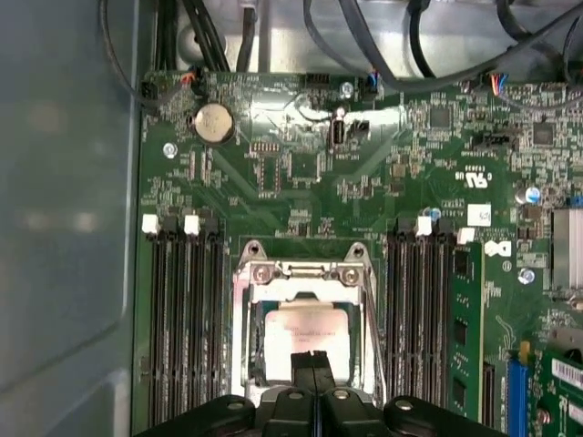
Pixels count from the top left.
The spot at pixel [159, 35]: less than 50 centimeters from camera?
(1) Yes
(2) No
(1)
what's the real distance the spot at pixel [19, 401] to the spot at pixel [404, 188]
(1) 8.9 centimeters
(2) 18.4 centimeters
(2)
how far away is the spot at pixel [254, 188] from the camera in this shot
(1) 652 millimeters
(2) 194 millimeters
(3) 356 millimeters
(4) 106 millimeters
(2)
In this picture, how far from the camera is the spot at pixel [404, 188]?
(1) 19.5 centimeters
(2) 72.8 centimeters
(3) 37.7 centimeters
(1)
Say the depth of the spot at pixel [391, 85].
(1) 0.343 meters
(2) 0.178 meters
(2)
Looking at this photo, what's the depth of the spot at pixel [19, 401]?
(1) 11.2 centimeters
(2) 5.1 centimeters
(1)
